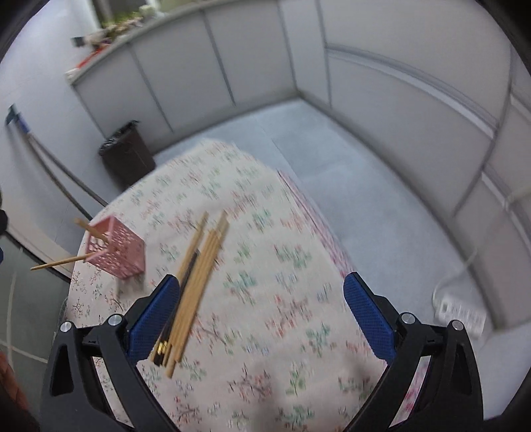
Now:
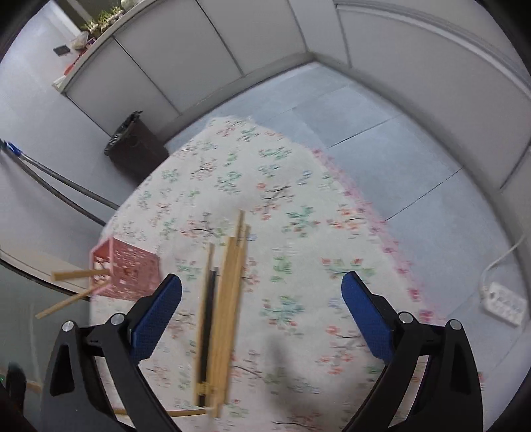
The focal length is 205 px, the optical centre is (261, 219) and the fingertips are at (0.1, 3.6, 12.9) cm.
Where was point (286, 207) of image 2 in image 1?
[252, 210]
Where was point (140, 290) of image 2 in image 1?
[127, 263]
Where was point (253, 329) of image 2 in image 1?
[216, 297]
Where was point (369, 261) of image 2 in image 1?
[308, 250]
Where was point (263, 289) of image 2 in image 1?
[227, 268]
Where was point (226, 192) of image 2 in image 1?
[208, 197]
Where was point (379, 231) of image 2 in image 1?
[319, 231]
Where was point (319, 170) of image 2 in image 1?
[280, 186]
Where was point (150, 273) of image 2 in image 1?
[137, 253]
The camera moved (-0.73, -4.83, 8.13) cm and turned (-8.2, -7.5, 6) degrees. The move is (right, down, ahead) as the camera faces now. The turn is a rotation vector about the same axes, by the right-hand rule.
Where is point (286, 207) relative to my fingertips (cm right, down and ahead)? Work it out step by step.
Same point in image 1: (252, 210)
Lens distortion: small
With the camera's turn undone = (252, 210) rotated by (8.2, 7.5, -6) degrees = (276, 180)
Parallax in y = 180 - 207 = -27 px
Pixels from centre = 180 - 219 = -39 px
Depth = (focal length * move down - pixels from centre * move ahead) / parallax = (205 * (-4.83) - (-39) * 8.13) / (-27) = (-990.15 - (-317.07)) / (-27) = -673.08 / (-27) = 24.9 cm
Right of the camera = (x - centre x) * depth / focal length = (286 - 261) * 24.9 / 205 = 3.0 cm
Down from the camera = (y - centre y) * depth / focal length = (207 - 219) * 24.9 / 205 = -1.5 cm
From the fingertips = (right, down, depth) - fingertips = (3.0, -1.5, 24.9) - (0.1, 3.6, 12.9) = (2.9, -5.1, 12.0) cm
Between the fingers? no
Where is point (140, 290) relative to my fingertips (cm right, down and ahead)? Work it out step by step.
Same point in image 1: (127, 263)
Lens distortion: large, but it mostly cancels out here
With the camera's turn undone = (127, 263) rotated by (8.2, 7.5, -6) degrees = (168, 242)
Parallax in y = 242 - 290 = -48 px
Pixels from centre = 242 - 219 = 23 px
Depth = (focal length * move down - pixels from centre * move ahead) / parallax = (205 * (-4.83) - 23 * 8.13) / (-48) = (-990.15 - 186.99) / (-48) = -1177.14 / (-48) = 24.5 cm
Right of the camera ~ -17.6 cm
Down from the camera ~ 10.3 cm
From the fingertips = (right, down, depth) - fingertips = (-17.6, 10.3, 24.5) - (0.1, 3.6, 12.9) = (-17.7, 6.7, 11.6) cm
Between the fingers? no
